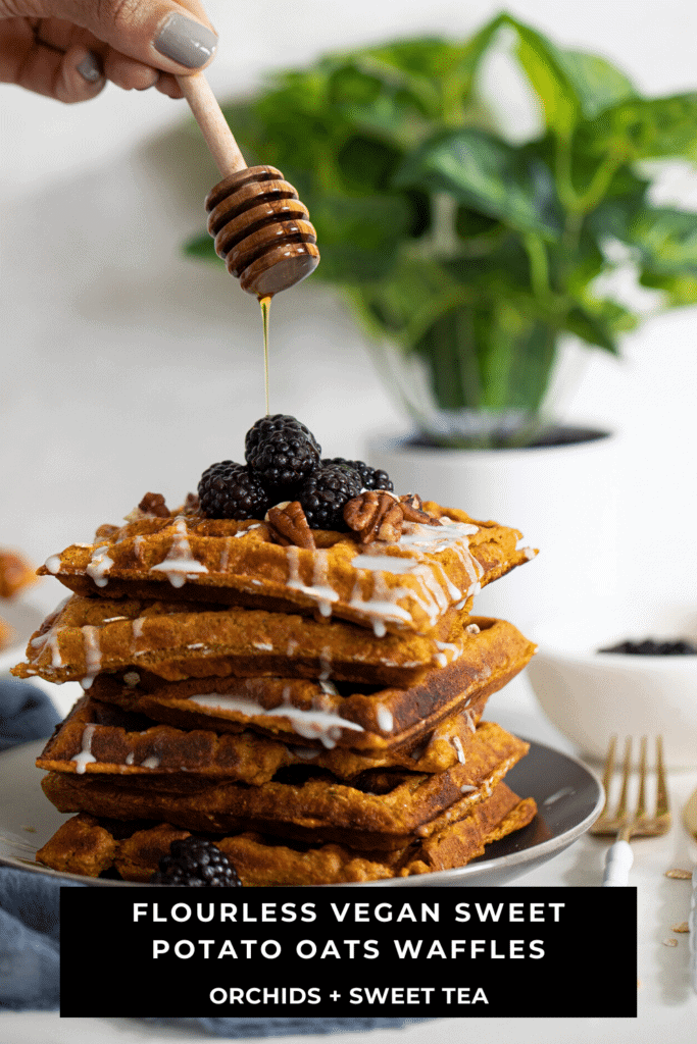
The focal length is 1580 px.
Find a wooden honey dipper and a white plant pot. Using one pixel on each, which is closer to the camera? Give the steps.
Wooden honey dipper: at (252, 207), depth ≈ 45.2 cm
White plant pot: at (530, 507), depth ≈ 74.8 cm
Depths: 45.2 < 74.8
Answer: wooden honey dipper
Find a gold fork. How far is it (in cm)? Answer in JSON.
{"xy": [627, 818], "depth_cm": 52.9}
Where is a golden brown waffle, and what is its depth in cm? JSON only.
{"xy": [284, 858], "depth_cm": 43.8}
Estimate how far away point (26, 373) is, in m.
1.040
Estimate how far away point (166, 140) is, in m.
0.993
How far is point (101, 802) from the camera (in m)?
0.457
